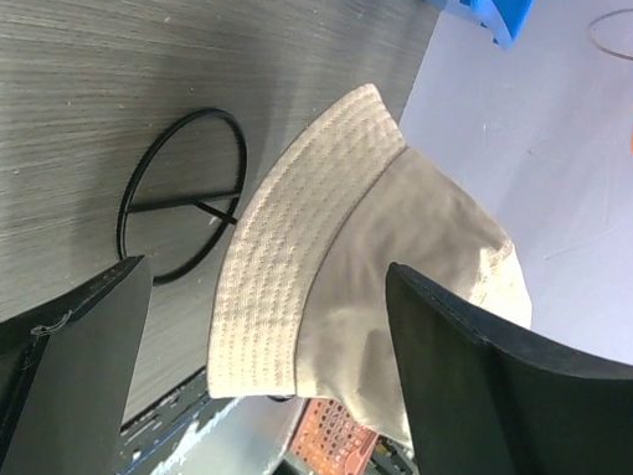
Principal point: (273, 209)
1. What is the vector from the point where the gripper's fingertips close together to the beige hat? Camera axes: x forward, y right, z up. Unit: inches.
(4.5, 1.7, 0.8)
